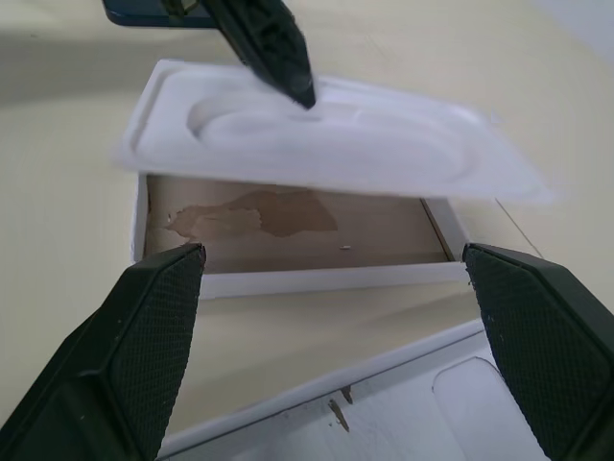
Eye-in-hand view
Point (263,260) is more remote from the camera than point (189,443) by 59 millimeters.
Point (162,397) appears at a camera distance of 71 millimeters.
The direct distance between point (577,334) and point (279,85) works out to 159 millimeters.
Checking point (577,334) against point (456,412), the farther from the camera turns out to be point (456,412).
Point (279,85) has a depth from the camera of 182 millimeters.
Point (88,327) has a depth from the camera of 62 millimeters.
